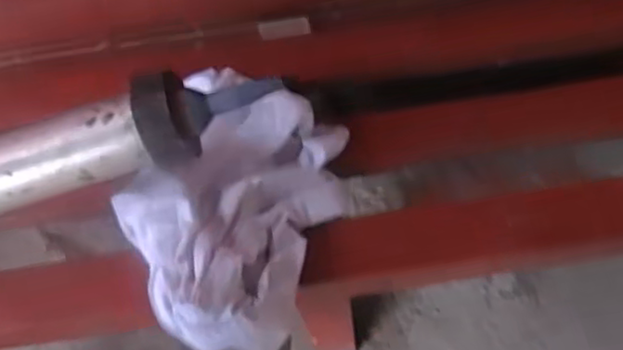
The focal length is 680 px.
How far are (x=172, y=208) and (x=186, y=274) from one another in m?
0.049

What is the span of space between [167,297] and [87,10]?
31.1cm

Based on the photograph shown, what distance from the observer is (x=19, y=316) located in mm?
577

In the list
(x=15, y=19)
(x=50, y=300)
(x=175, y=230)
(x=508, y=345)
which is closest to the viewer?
(x=175, y=230)

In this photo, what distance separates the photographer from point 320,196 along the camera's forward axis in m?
0.537

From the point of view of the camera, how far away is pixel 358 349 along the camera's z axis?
0.897 meters

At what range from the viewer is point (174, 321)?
1.562 ft

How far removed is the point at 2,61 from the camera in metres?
0.656

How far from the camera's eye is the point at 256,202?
51.1 centimetres

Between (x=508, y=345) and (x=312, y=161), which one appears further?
(x=508, y=345)

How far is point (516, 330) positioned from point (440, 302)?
0.347ft

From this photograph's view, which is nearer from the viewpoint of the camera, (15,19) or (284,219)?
(284,219)

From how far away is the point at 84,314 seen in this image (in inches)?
23.15

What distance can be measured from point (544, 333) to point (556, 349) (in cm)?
2.4

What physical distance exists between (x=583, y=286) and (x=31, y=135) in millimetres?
723

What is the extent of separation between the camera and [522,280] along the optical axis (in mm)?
913

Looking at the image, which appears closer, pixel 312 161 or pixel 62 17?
pixel 312 161

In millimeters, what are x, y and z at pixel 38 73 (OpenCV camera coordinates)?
(-266, -99, 664)

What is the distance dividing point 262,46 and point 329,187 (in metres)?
0.178

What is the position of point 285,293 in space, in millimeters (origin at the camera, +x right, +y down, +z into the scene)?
(-19, 87, 505)

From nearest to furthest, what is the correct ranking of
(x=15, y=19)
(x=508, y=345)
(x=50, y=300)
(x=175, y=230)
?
1. (x=175, y=230)
2. (x=50, y=300)
3. (x=15, y=19)
4. (x=508, y=345)

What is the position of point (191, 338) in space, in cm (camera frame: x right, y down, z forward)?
(-8.4, 11.5, 48.5)

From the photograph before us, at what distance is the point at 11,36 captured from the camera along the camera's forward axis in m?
0.647
